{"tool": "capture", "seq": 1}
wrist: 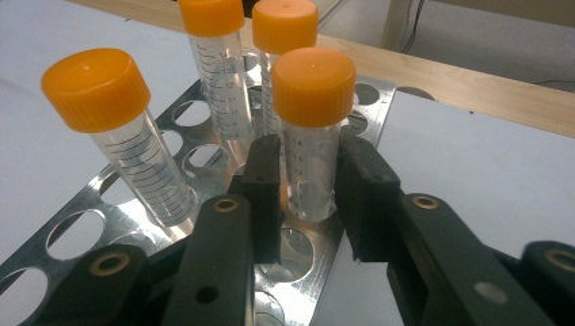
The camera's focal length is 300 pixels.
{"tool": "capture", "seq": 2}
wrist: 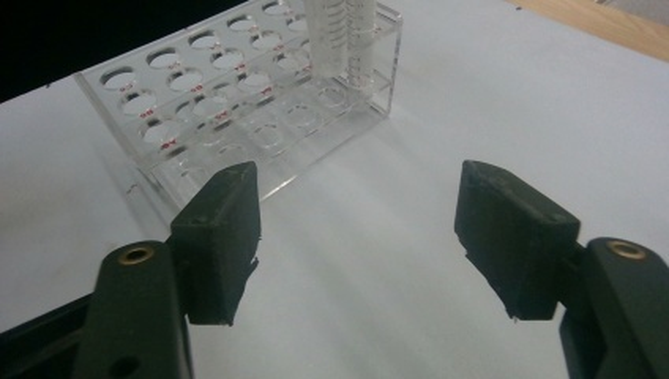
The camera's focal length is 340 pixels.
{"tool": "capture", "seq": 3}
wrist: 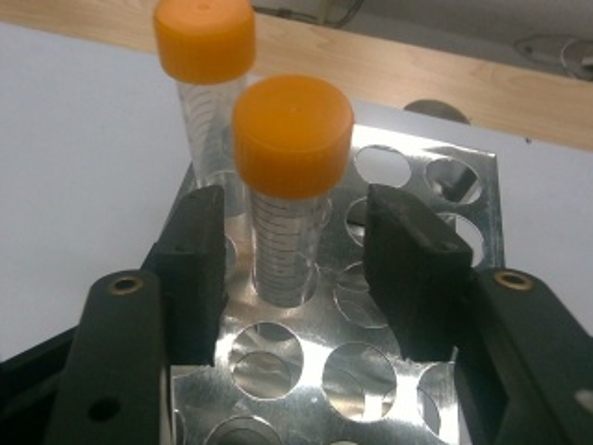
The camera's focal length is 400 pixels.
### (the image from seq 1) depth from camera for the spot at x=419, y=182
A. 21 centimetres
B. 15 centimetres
A.

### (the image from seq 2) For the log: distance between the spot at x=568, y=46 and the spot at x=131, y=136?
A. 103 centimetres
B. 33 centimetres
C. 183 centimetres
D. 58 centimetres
B.

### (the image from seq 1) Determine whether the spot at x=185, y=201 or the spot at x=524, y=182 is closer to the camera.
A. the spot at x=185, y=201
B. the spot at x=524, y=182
A.

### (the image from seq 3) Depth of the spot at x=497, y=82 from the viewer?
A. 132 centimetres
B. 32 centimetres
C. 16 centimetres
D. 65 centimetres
B.

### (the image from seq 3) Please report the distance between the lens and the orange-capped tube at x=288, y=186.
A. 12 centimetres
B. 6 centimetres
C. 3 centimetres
B.

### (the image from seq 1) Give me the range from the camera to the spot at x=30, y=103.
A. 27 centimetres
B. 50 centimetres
A.

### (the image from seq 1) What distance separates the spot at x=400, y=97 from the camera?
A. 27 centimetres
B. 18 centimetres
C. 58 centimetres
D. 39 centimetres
A.

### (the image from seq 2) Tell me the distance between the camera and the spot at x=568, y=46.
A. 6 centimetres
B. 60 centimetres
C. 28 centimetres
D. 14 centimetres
C.

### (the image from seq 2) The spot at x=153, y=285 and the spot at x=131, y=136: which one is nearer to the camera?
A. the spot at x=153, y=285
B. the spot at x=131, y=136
A.

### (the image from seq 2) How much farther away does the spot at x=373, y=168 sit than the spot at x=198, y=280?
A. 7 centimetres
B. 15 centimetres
B.

